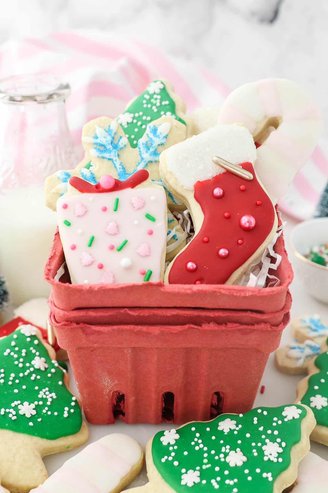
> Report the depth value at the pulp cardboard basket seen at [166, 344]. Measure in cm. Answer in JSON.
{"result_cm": 34.6}
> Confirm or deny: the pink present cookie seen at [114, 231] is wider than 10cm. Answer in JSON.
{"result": false}
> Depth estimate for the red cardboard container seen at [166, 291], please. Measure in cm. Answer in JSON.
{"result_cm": 32.7}
